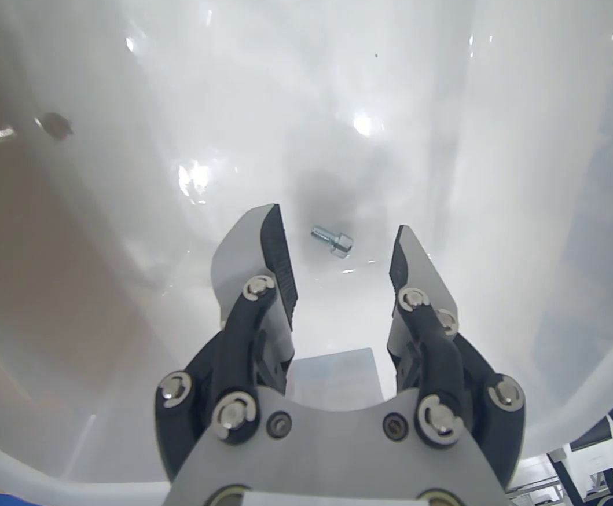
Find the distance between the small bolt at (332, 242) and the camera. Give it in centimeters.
15.1 cm
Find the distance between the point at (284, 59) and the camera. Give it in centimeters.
10.2 cm
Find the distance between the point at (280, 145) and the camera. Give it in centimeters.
12.3 cm
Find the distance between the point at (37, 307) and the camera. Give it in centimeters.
11.4 cm
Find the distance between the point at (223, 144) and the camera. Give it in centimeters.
12.2 cm
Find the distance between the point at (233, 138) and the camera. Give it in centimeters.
12.0 cm
